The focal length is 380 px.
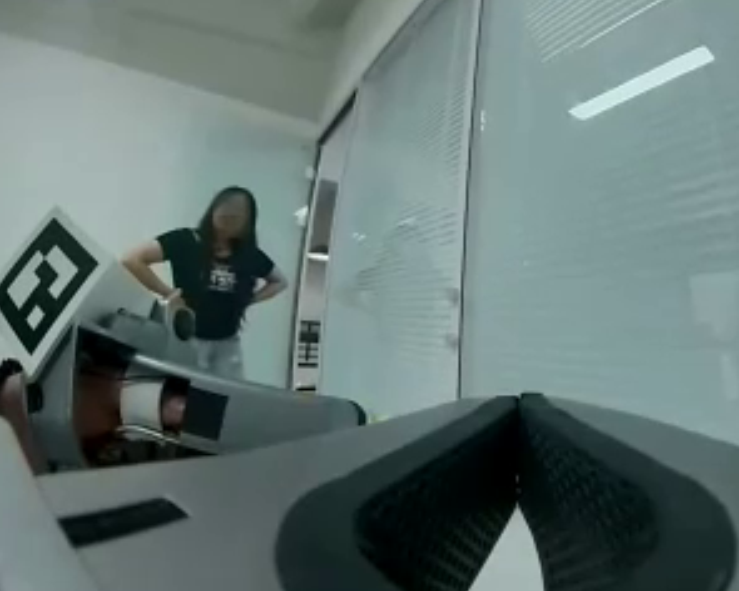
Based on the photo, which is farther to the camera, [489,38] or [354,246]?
[354,246]

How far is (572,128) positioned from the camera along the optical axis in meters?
0.528

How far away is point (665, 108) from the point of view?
14.15 inches

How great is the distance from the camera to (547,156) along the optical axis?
1.918ft

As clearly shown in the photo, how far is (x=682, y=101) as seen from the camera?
1.094 feet

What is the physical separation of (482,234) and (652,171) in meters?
0.397

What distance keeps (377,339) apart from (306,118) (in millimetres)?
2135

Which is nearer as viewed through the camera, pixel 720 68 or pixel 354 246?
pixel 720 68

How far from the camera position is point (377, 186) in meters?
1.377

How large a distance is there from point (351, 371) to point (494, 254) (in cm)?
83.2

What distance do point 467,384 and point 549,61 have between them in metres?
0.682

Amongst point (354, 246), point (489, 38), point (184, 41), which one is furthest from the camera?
point (184, 41)

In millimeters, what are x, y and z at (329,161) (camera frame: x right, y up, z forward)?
(-312, 907, 2631)

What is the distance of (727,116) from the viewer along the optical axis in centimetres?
27.6

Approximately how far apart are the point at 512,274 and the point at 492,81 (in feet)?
1.559

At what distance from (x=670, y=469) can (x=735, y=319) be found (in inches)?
15.97

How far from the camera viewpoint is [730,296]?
0.973 feet

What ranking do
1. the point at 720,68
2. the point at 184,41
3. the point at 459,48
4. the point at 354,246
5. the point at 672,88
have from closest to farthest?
1. the point at 720,68
2. the point at 672,88
3. the point at 459,48
4. the point at 354,246
5. the point at 184,41

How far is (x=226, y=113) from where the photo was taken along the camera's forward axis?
8.410 ft

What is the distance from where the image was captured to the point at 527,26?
0.649m

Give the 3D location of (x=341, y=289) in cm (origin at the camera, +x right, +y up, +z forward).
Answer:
(-11.1, 2.4, 160.8)

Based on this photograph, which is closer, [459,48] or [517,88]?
[517,88]

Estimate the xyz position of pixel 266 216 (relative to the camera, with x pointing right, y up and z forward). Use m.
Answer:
(-0.701, 0.504, 2.643)
